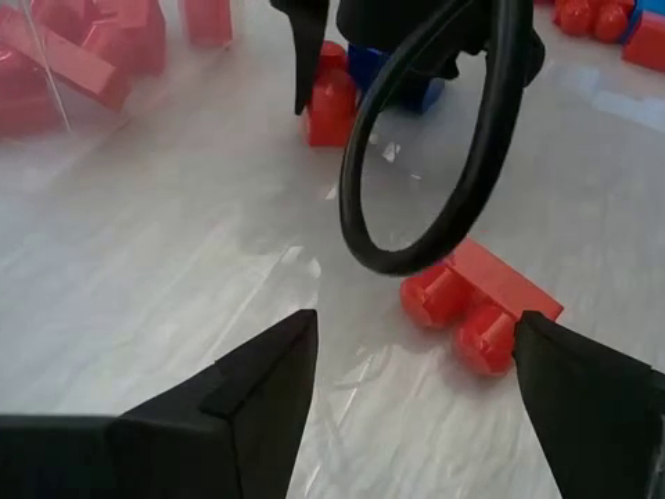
The range from the camera to the point at column 649, row 201 is 0.275 m.
In this image, the depth of the loose red block at column 481, row 305 is roughly 0.187 m.
Along the camera's viewing axis, the point at column 604, row 307 is 0.223 m out.
Of the point at column 327, row 167 and the point at column 281, row 277, the lower depth value goes to the point at column 281, row 277.
The segment joining the loose red block at column 481, row 305 and the point at column 281, row 277 has a length of 0.095 m.
Looking through the camera, the point at column 389, row 229 is about 0.245 m away.
The segment joining the point at column 604, row 307 and the point at column 137, row 222 has a length of 0.245 m.
